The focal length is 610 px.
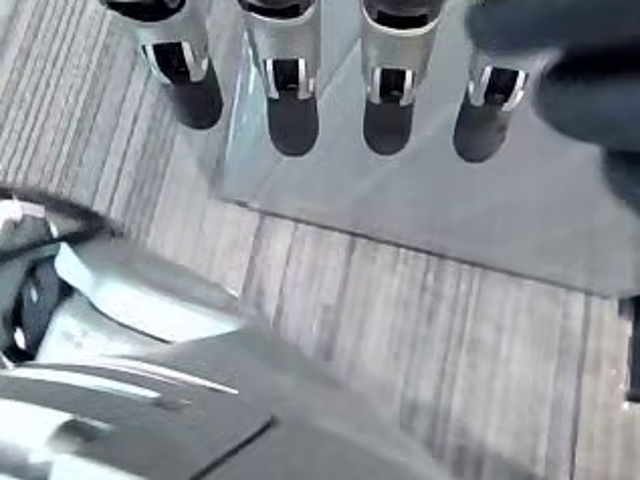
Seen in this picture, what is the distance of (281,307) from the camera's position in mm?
635

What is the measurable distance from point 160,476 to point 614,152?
86 millimetres

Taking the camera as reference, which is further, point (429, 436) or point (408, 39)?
point (429, 436)

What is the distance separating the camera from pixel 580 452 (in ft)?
2.220

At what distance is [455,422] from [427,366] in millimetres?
68

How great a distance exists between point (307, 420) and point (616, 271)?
1.937 feet

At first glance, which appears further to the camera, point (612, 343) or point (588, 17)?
point (612, 343)

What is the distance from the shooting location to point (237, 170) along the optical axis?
56.9cm

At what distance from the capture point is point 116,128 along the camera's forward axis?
0.632m

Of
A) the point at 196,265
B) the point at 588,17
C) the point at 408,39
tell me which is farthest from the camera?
the point at 196,265

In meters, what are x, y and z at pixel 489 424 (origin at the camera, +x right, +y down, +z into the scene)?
(0.188, 0.205, 0.661)

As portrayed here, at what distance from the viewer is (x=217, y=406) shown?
0.456ft

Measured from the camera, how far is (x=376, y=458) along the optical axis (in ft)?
0.400

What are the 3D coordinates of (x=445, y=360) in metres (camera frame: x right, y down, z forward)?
(0.138, 0.133, 0.662)

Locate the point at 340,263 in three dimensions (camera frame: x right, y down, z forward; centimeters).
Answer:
(2.3, 2.5, 65.5)

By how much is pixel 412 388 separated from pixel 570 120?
24.13 inches

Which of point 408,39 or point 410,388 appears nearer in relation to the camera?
point 408,39

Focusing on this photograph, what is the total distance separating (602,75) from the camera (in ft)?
0.200

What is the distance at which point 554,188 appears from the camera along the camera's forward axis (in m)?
0.454

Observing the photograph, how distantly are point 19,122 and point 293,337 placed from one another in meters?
0.328

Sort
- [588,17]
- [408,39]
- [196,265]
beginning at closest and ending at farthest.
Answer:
1. [588,17]
2. [408,39]
3. [196,265]

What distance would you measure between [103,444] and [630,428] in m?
0.736

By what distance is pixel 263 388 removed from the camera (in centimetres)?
15.7
